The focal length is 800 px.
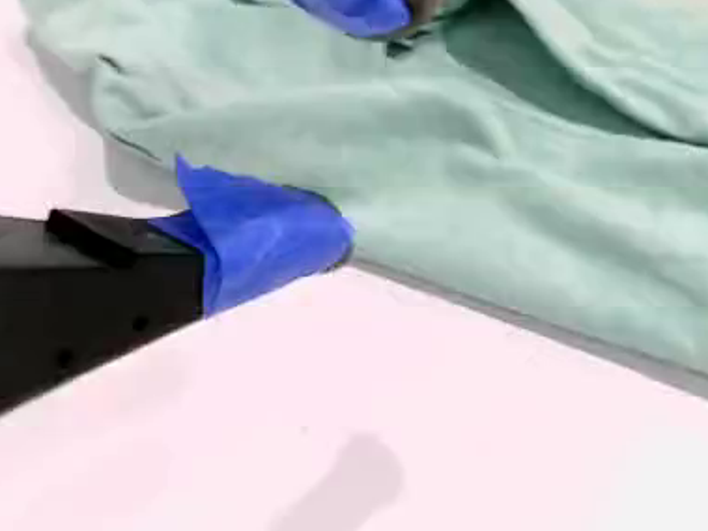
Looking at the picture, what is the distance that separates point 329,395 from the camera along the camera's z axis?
19.7 cm

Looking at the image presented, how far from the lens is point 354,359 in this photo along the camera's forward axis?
203 millimetres

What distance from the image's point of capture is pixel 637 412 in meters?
0.178

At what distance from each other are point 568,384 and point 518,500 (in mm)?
33

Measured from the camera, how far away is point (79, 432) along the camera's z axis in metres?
0.202

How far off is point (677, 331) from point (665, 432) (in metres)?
0.026

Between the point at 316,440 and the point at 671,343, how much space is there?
3.39 inches

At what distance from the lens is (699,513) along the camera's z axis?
0.160 metres

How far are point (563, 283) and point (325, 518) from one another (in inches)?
3.25

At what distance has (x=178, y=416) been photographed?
0.657 feet

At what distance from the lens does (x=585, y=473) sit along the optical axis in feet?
0.559

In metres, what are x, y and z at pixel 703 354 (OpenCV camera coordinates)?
(0.080, 0.023, 0.179)

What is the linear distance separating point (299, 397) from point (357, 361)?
0.055 feet

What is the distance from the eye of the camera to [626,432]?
0.576 ft

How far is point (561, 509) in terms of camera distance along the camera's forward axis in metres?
0.166

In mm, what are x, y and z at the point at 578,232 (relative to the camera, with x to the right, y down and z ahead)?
(59, -9, 205)

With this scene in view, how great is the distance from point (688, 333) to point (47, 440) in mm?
152

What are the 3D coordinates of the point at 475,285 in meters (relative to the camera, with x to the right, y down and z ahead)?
(0.032, 0.006, 0.208)
